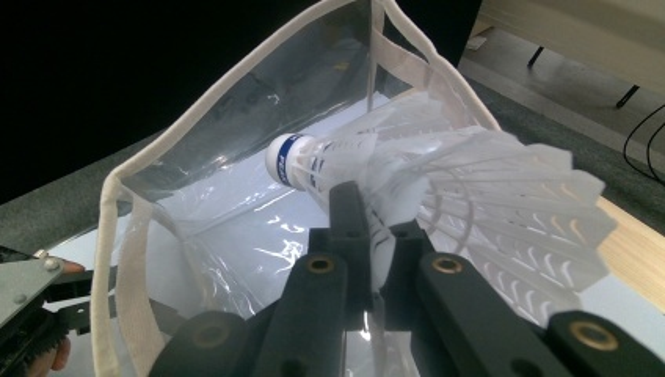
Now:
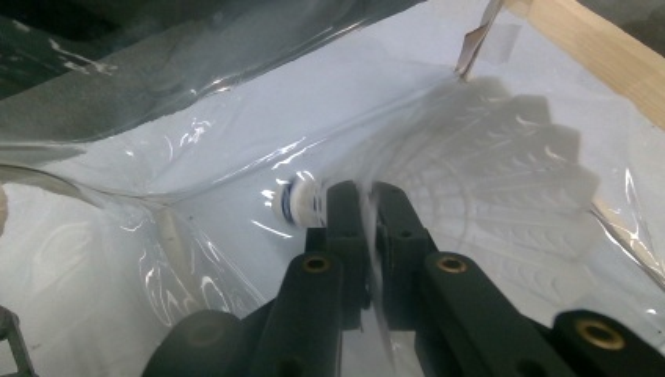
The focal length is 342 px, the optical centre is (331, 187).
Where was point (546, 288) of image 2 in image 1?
hidden
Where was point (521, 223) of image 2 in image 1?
hidden
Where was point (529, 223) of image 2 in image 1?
hidden
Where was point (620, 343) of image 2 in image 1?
on the gripper
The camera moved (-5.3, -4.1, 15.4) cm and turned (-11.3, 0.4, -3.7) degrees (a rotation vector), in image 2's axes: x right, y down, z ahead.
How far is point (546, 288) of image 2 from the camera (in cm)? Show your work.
In image 1: hidden, so can't triangulate
Depth ≈ 19.1 cm
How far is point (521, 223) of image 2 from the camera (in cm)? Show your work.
In image 1: hidden, so can't triangulate
Depth ≈ 20.6 cm
